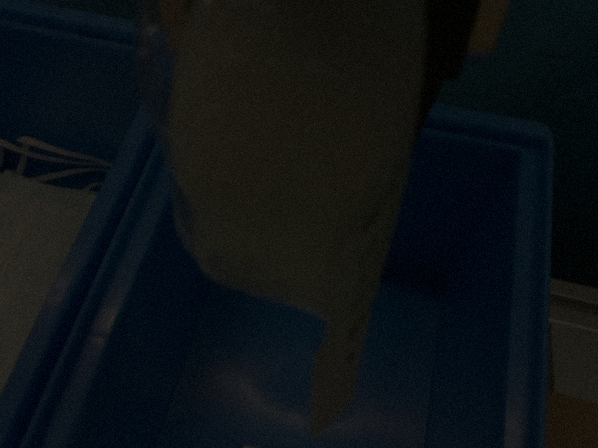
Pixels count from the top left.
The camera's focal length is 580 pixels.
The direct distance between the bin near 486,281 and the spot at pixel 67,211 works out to 23.8 cm.
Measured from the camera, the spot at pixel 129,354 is 21.6 cm away.
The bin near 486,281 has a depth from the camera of 25.3 cm.
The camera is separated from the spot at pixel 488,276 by 25.1 cm.
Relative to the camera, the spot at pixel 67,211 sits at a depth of 34.2 cm.
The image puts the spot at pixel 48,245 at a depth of 32.7 cm.
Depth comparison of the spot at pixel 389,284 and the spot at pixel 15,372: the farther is the spot at pixel 389,284.
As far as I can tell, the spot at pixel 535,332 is 20.2 cm from the camera.
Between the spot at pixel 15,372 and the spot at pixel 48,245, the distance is 15.5 cm.
